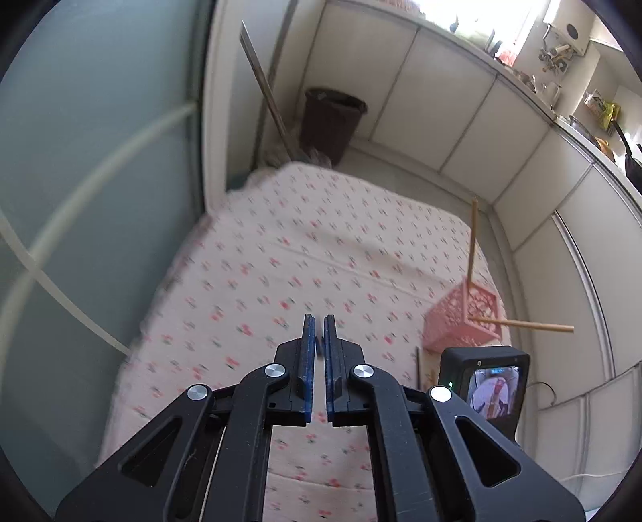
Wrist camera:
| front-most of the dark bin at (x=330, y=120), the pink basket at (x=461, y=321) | The pink basket |
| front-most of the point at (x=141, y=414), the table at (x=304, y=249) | The point at (x=141, y=414) |
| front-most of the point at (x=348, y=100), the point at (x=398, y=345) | The point at (x=398, y=345) |
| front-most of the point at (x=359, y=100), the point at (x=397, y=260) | The point at (x=397, y=260) |
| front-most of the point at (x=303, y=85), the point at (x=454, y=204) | The point at (x=303, y=85) |
